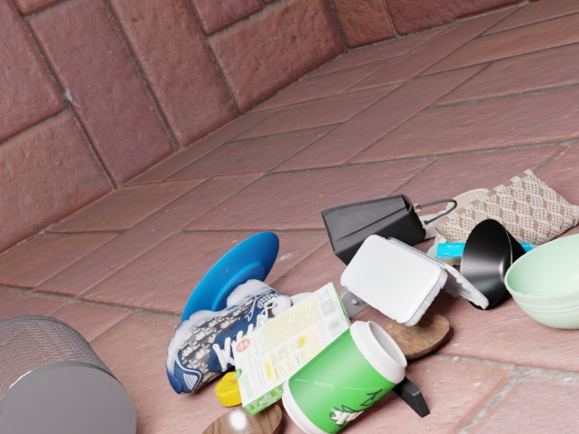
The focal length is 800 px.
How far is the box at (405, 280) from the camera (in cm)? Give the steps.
Opposite edges: (360, 245), (486, 308)
Real size across the line of sight ≈ 19.7 cm
Size in pixels = √((486 - 360)² + (308 - 245)²) = 141 px
Depth = focal length · real size / size in pixels = 800 · 19.7 / 141 = 111.8 cm
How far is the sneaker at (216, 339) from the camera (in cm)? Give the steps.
Opposite edges: (166, 373), (290, 296)
Real size across the line of sight ≈ 22.5 cm
Size in pixels = √((290 - 166)² + (373 - 296)²) = 146 px
Depth = focal length · real size / size in pixels = 800 · 22.5 / 146 = 123.3 cm
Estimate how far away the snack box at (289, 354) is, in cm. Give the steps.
Opposite edges: (237, 383), (346, 313)
Real size across the line of sight ≈ 17.0 cm
Size in pixels = √((346 - 237)² + (383 - 313)²) = 130 px
Depth = focal length · real size / size in pixels = 800 · 17.0 / 130 = 104.6 cm
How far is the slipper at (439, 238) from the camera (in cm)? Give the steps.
Opposite edges: (479, 188), (447, 263)
Real size across the line of sight ≈ 13.7 cm
Size in pixels = √((479 - 447)² + (263 - 188)²) = 82 px
Depth = focal length · real size / size in pixels = 800 · 13.7 / 82 = 133.7 cm
